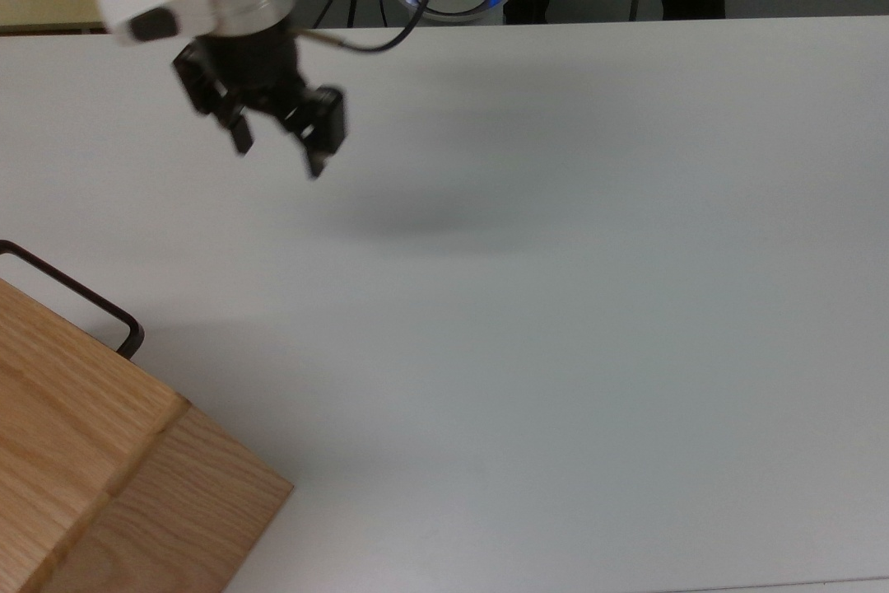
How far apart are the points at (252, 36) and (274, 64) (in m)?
0.029
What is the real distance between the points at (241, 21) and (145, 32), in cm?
6.2
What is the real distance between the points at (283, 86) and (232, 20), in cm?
8.3
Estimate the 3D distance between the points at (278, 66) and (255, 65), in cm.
1.8
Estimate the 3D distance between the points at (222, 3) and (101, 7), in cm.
7.8
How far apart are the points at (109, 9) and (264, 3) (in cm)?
9.7
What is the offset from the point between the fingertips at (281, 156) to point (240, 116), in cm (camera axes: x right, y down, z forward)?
-2.9, -3.1, -2.6
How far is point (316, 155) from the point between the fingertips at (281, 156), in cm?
5.2
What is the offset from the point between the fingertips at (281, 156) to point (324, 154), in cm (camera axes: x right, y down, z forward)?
4.7, 0.3, -2.6
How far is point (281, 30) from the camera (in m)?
0.546
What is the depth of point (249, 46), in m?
0.529
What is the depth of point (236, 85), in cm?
55.8
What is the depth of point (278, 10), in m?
0.517
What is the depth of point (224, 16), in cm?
49.6
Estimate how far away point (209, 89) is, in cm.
64.6
